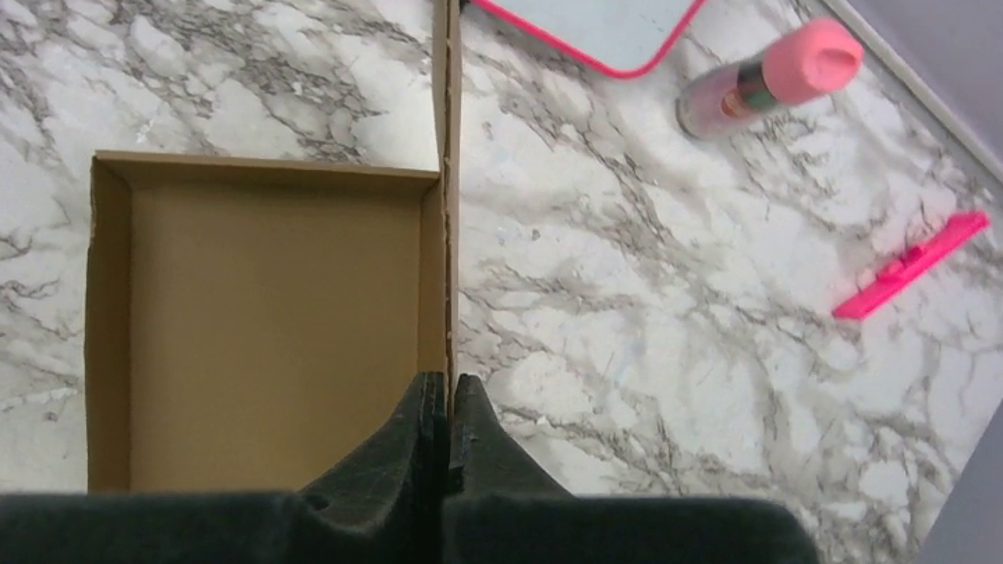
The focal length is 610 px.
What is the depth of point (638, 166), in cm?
44.7
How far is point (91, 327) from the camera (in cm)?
31.3
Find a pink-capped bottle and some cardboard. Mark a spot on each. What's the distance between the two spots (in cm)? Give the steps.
Pink-capped bottle: at (808, 63), depth: about 33.4 cm
Cardboard: at (272, 314), depth: about 37.5 cm
Difference across the image: about 34.2 cm
Depth difference = 37.5 - 33.4 = 4.1 cm
Distance = sqrt(difference across the image^2 + depth difference^2) = sqrt(34.2^2 + 4.1^2) = 34.4 cm
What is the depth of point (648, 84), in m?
0.446
